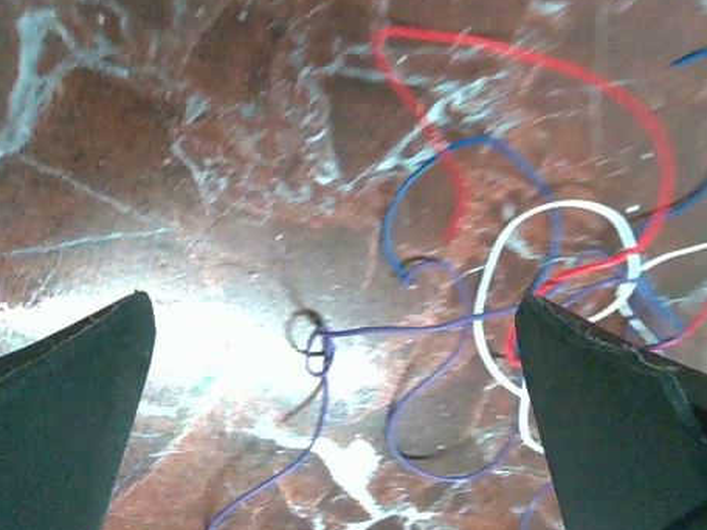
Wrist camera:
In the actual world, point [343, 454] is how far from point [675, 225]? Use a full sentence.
distance from point [343, 454] to point [675, 225] is roughly 19.1 cm

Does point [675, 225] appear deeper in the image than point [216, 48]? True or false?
True

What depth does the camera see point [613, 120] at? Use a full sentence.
From where the picture was taken, point [613, 120] is about 25.7 cm away.

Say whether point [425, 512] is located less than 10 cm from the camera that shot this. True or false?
False

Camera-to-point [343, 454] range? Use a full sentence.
The camera depth at point [343, 454] is 25.8 cm.

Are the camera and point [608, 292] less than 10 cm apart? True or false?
False

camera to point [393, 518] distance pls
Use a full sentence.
Measured from the camera, point [393, 518] is 28.2 cm away.

